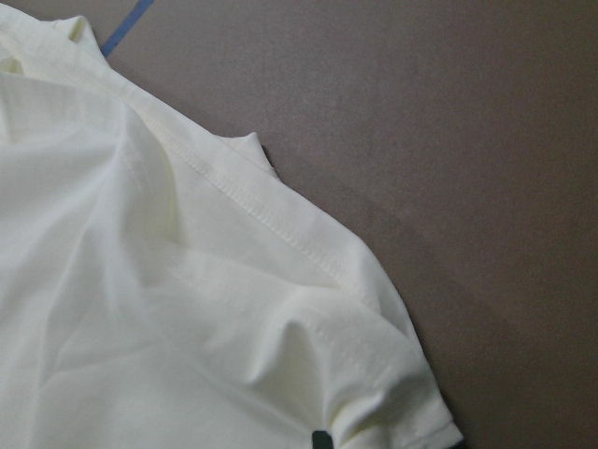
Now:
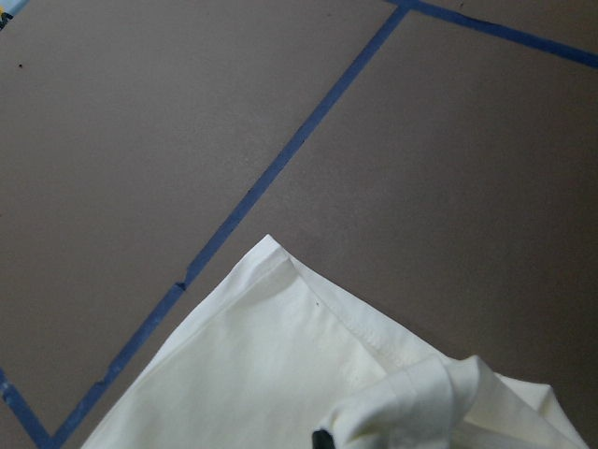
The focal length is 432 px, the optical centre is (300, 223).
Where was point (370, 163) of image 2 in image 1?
out of view
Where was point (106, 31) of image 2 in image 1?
out of view
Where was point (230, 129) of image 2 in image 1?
out of view
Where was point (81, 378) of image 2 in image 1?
out of view
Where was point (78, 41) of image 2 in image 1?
out of view
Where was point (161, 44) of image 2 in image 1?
out of view
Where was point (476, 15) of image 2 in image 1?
out of view
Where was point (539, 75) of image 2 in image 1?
out of view
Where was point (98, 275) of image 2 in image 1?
out of view
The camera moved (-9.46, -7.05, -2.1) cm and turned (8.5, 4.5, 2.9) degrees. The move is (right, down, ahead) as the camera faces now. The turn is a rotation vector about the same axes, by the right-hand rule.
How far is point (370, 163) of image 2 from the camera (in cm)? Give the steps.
Same point in image 1: out of view, so can't triangulate
Depth ~ 28.4 cm
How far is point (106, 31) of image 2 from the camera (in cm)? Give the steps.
Same point in image 1: out of view, so can't triangulate
Depth ~ 42.6 cm
